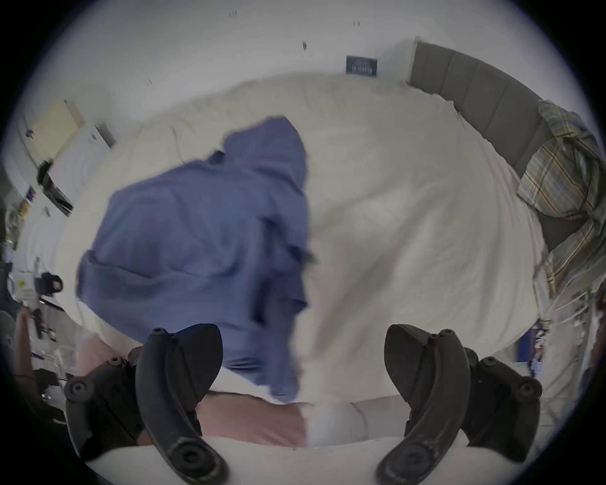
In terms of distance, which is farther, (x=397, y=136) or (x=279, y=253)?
(x=397, y=136)

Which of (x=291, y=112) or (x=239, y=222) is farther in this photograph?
(x=291, y=112)

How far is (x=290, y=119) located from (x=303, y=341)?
456 mm

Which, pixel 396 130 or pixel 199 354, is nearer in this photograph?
pixel 199 354

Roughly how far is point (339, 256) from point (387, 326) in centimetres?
10.2

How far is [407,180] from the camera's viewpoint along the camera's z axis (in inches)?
10.37

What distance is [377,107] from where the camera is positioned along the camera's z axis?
0.389 m

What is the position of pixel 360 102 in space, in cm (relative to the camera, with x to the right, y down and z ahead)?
(17.3, -42.1, 41.3)

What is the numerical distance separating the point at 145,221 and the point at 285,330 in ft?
1.107

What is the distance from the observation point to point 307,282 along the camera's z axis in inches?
8.03

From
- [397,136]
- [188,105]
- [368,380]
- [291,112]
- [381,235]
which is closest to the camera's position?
[368,380]

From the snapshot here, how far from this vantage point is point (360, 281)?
0.202 metres

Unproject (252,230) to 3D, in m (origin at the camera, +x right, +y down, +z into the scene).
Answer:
(-0.066, -0.017, 0.230)

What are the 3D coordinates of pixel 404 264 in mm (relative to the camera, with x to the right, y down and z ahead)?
(130, 28, 204)

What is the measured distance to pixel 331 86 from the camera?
1.665ft

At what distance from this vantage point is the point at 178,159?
1.129ft

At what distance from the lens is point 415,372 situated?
0.057 meters

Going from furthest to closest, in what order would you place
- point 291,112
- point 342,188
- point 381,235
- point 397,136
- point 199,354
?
point 291,112, point 397,136, point 342,188, point 381,235, point 199,354

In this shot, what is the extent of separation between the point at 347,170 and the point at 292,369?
0.300 m

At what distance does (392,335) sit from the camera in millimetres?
91

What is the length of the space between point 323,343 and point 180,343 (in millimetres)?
155

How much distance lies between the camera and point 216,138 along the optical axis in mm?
365

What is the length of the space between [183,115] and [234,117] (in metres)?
0.356
